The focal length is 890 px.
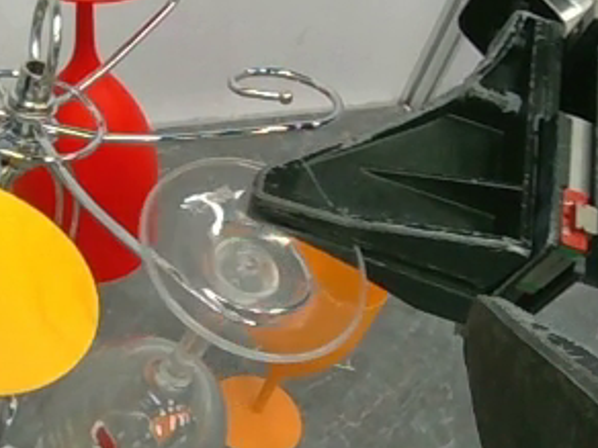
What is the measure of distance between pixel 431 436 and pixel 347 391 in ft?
0.241

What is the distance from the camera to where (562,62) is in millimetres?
297

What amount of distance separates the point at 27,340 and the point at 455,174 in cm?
14.1

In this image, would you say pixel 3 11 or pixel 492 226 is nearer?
pixel 492 226

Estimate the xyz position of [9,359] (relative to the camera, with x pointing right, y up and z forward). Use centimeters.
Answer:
(-7.4, -3.5, 22.1)

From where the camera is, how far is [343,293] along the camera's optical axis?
278mm

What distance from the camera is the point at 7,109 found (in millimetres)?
310

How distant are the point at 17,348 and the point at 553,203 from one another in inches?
6.06

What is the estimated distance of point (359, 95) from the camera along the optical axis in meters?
1.100

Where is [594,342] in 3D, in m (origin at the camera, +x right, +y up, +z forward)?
(0.282, -0.114, 0.878)

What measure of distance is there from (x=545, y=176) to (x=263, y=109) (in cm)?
75.4

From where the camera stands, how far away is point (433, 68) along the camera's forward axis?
1.122 metres

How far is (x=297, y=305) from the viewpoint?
26.7 cm

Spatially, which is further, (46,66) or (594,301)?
(594,301)

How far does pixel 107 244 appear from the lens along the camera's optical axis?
0.445 metres

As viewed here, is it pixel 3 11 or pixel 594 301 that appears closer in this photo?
pixel 3 11

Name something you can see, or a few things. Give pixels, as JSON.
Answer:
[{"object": "clear wine glass", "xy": [154, 424]}]

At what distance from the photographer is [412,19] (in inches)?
41.71
